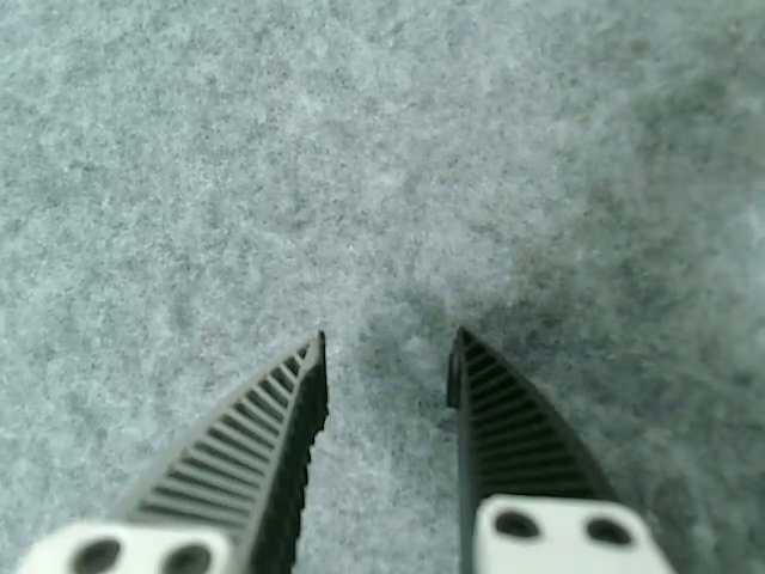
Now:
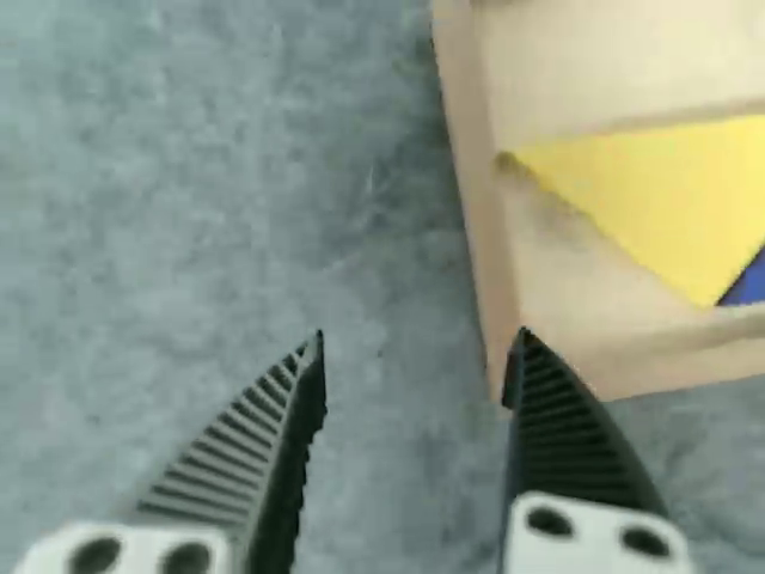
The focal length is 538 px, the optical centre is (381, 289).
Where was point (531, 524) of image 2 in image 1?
on the gripper
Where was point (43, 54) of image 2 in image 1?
out of view
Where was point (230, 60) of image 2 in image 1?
out of view
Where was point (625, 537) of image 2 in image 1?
on the gripper
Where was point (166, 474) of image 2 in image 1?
on the gripper
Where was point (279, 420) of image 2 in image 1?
on the gripper
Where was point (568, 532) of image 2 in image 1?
on the gripper
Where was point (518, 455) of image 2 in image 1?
on the gripper
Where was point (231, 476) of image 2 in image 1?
on the gripper
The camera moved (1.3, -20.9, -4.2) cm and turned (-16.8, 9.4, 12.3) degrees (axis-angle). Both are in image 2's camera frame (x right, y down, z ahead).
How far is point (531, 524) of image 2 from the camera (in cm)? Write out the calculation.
Match in image 1: it moves with the camera, so can't triangulate
Depth ≈ 7.5 cm
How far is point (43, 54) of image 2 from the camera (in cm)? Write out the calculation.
Match in image 1: out of view, so can't triangulate
Depth ≈ 14.5 cm
